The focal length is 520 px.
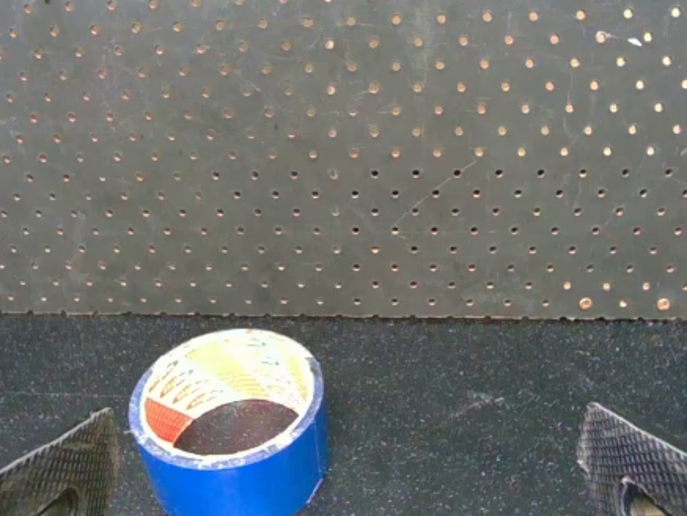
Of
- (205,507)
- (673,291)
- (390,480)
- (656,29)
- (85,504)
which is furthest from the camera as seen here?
(673,291)

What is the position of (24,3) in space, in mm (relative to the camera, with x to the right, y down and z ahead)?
(-192, -153, 309)

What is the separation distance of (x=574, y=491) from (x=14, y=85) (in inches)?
15.70

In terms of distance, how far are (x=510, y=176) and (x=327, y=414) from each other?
0.18m

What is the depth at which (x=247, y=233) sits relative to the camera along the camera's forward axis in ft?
1.16

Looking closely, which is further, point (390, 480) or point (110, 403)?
point (110, 403)

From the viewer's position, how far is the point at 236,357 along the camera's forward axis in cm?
28.5

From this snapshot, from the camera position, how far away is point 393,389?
0.31 meters

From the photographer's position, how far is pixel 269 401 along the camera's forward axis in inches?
11.93

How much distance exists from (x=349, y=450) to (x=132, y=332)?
0.613 feet

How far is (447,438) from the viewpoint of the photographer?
277 mm

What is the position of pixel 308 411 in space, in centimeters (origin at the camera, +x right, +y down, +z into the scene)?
(-1.5, 6.9, 23.2)

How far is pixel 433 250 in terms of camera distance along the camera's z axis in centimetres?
34.4

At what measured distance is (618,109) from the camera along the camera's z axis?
0.991 feet

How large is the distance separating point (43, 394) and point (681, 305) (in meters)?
0.42

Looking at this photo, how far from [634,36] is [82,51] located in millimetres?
327

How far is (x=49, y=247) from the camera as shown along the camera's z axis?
37.1 cm

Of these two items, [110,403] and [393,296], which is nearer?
[110,403]

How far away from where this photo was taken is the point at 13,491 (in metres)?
0.07

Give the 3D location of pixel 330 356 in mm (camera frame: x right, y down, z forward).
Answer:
(-8, 64, 336)

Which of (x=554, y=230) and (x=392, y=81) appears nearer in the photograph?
(x=392, y=81)

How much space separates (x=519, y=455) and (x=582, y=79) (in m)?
0.21

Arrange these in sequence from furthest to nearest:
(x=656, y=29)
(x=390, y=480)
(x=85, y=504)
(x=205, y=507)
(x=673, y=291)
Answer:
(x=673, y=291) > (x=656, y=29) > (x=390, y=480) > (x=205, y=507) > (x=85, y=504)
